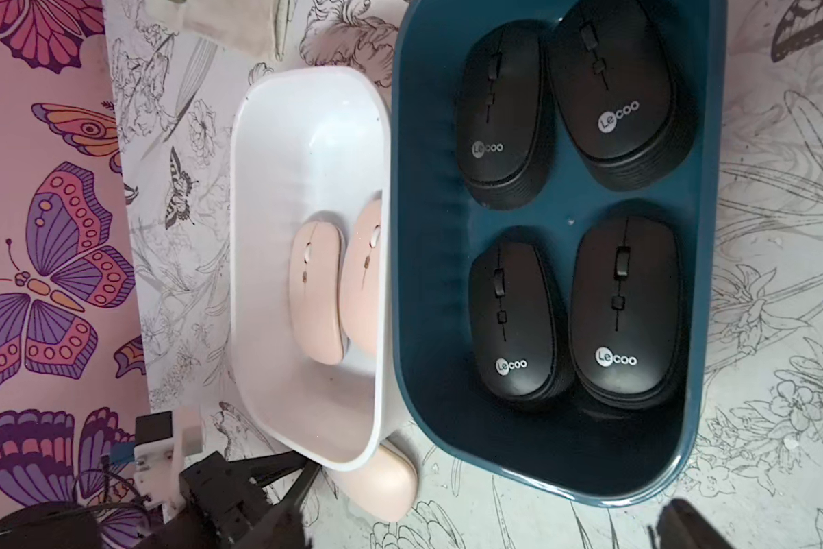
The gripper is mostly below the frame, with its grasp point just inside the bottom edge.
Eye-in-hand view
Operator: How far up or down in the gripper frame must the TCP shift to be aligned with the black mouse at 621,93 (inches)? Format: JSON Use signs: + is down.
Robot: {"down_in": -2}
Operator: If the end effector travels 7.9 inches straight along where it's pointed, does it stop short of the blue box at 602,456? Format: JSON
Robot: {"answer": false}
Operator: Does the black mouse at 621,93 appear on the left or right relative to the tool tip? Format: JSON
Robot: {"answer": "right"}
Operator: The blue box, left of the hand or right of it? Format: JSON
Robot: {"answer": "right"}
